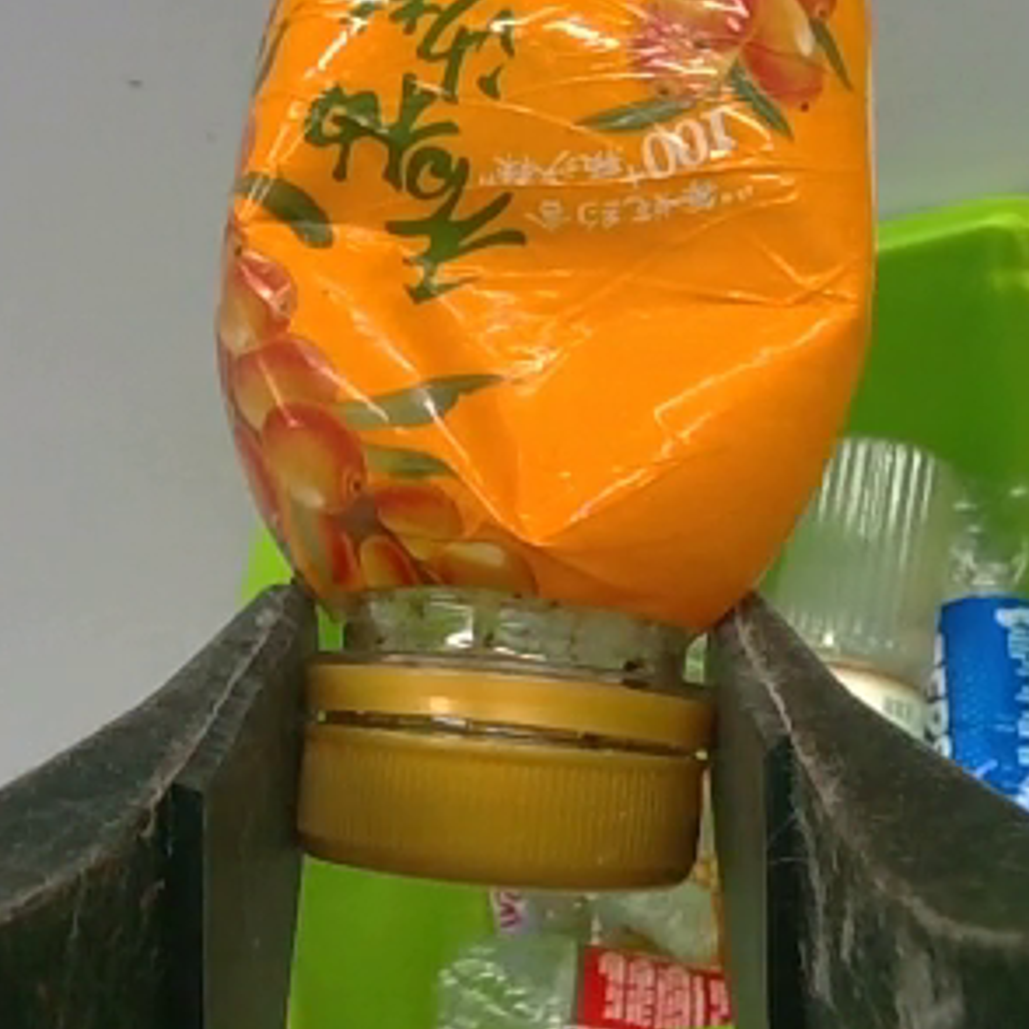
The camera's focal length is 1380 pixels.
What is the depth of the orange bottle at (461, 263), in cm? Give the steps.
Physical size ≈ 6.4 cm
Edges: (229, 238), (866, 308)
Apparent size = √((866 - 229)² + (308 - 238)²) = 641 px
Distance from the camera = focal length × physical size / apparent size = 1380 × 6.4 / 641 = 13.8 cm
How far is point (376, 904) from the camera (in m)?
0.415
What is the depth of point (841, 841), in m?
0.083
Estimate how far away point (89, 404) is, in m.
0.572
